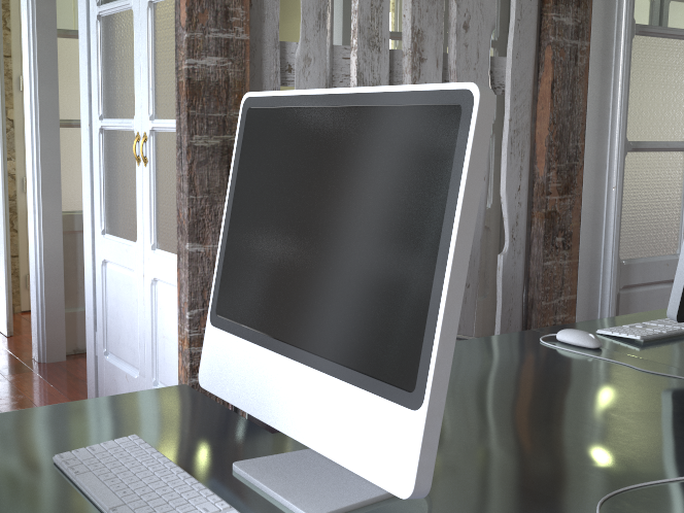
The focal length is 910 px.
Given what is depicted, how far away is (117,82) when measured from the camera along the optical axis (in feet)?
11.1

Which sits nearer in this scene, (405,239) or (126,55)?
(405,239)

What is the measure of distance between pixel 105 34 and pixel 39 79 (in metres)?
0.94

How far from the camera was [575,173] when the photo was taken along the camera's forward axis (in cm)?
308

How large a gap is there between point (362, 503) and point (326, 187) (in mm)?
371

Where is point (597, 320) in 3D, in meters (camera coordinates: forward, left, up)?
(2.12, -0.59, -0.15)

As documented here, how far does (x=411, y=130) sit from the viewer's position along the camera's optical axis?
96 cm

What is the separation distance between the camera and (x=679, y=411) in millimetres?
1451

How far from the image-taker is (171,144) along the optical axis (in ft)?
9.97

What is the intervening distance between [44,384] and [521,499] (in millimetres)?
3375

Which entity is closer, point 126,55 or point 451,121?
point 451,121

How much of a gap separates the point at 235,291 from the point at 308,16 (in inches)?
55.9

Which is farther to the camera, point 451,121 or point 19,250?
point 19,250

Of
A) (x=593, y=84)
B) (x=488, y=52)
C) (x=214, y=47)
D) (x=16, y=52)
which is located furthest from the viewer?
(x=16, y=52)

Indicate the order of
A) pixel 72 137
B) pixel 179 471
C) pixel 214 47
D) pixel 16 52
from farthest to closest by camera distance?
pixel 16 52 > pixel 72 137 > pixel 214 47 > pixel 179 471

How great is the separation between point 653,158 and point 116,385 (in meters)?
2.23

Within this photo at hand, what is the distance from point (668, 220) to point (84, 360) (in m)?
2.80

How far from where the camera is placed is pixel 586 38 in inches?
119

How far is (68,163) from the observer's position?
177 inches

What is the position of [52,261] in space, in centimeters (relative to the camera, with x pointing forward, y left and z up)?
(439, 141, -2)

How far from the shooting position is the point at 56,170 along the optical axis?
4348 mm

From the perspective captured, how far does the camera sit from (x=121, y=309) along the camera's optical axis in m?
3.52

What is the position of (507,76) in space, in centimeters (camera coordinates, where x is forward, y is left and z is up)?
(292, -53, 57)
